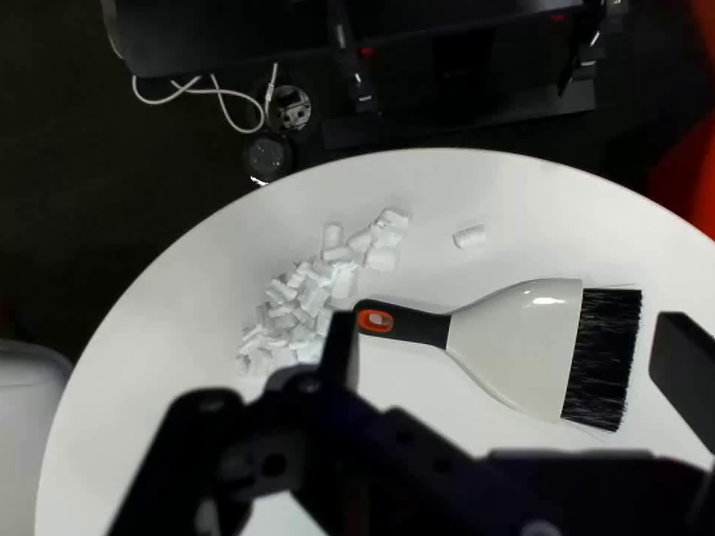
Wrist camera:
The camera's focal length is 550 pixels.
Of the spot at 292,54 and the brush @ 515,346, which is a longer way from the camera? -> The brush @ 515,346.
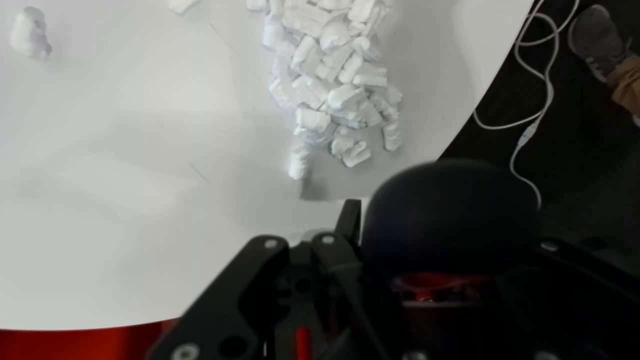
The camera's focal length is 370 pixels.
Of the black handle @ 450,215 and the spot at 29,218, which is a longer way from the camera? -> The spot at 29,218.
